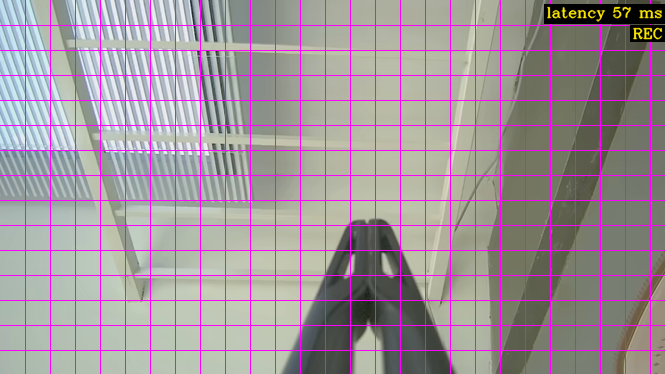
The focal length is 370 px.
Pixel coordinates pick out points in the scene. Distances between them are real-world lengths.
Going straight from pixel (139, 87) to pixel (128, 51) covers 0.08 m.
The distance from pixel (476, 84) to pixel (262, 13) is 0.56 m.
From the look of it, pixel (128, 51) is 0.85 m from the camera.
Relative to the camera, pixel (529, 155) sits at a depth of 0.84 m.
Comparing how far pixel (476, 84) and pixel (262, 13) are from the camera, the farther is pixel (262, 13).
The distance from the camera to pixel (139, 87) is 0.89 m.
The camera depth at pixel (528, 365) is 0.92 m.
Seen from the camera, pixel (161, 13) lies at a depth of 0.82 m.
